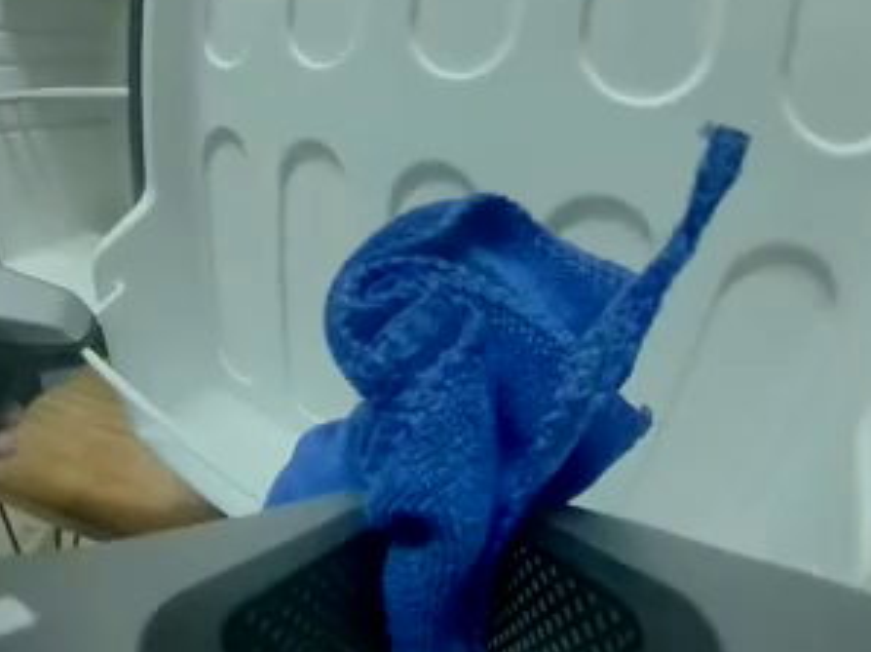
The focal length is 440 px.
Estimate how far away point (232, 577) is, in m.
0.059
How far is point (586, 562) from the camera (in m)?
0.070
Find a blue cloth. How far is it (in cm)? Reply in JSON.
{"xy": [486, 343], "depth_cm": 9.0}
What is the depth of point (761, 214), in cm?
11.4
